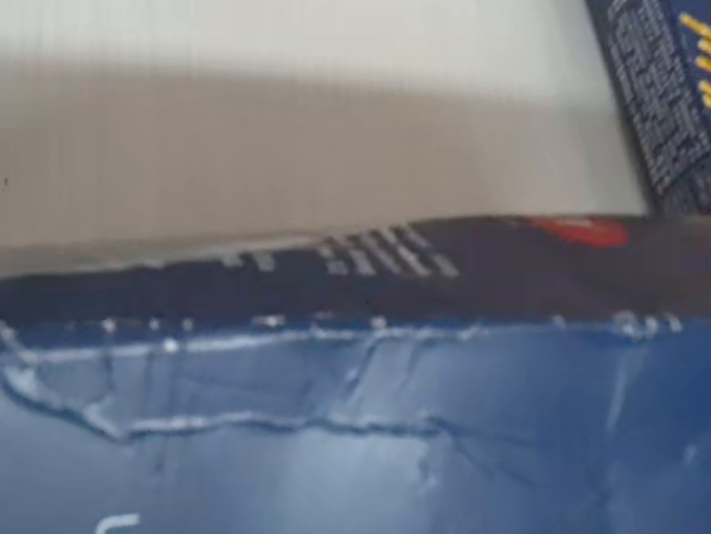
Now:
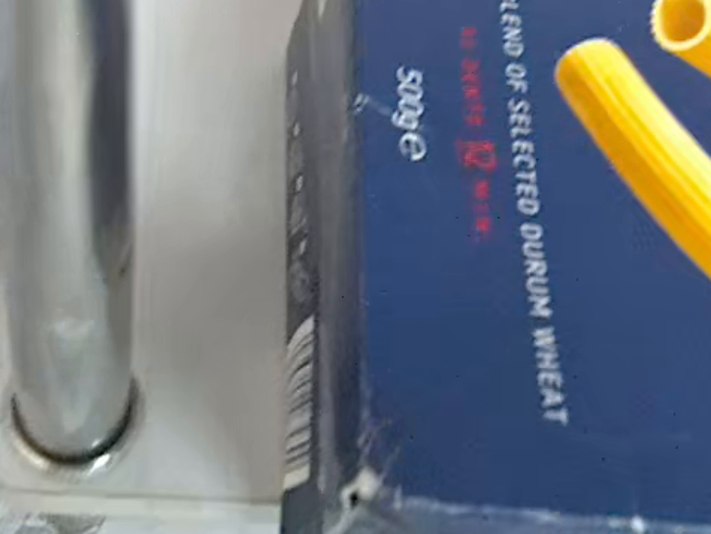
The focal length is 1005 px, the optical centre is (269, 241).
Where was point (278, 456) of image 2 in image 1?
out of view
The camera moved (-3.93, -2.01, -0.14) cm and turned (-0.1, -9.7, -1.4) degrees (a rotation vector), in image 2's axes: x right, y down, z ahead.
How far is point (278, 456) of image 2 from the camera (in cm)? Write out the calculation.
Match in image 1: out of view, so can't triangulate
Depth ≈ 23.1 cm
